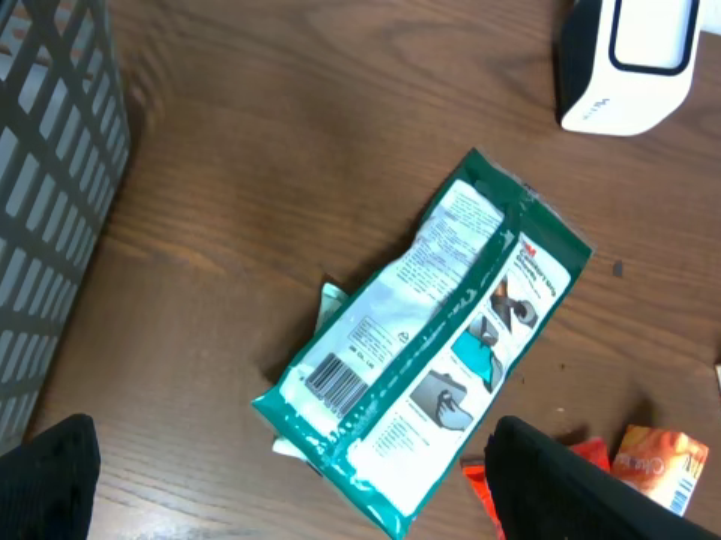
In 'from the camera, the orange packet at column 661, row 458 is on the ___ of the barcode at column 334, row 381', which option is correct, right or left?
Right
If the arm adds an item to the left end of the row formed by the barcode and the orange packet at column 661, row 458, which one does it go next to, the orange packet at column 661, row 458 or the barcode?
The barcode
